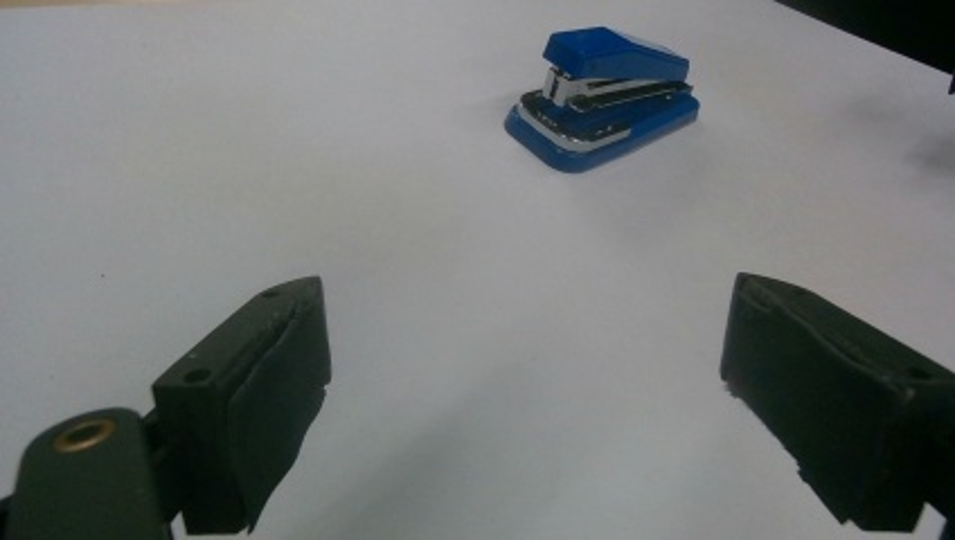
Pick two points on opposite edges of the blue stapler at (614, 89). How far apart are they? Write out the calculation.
Physical span ≈ 7.5 cm
Edge pixels: (574, 172), (639, 41)
Span in pixels = sqrt((639 - 574)^2 + (172 - 41)^2) = 146 px
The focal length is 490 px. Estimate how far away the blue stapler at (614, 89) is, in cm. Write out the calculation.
Depth = focal length * physical span / span in pixels = 490 * 7.5 / 146 = 25.2 cm
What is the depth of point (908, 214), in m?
0.285
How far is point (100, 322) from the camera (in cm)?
15.8
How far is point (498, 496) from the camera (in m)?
0.141
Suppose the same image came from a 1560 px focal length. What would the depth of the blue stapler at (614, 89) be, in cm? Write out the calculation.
Depth = focal length * physical span / span in pixels = 1560 * 7.5 / 146 = 80.1 cm
